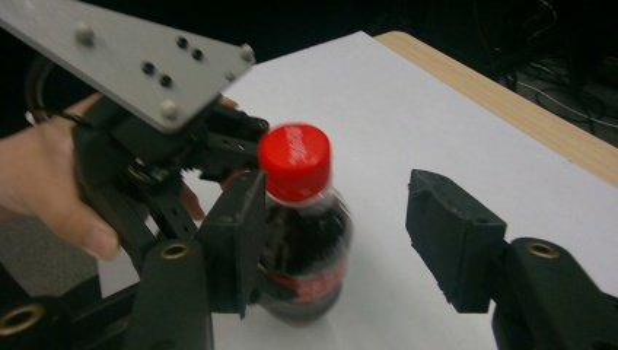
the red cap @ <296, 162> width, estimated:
1.2 inches.
